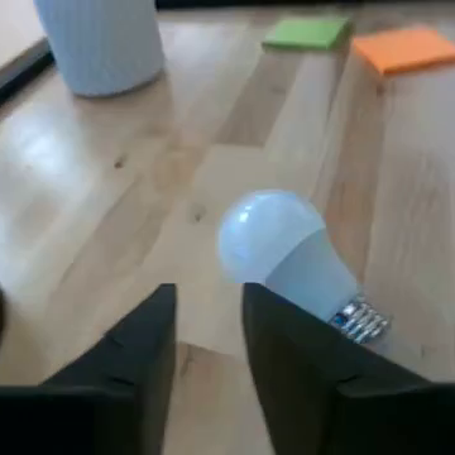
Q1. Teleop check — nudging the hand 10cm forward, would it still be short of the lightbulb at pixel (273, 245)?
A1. No.

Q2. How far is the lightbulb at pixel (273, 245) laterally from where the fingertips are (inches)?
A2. Close to 1.3in to the right.

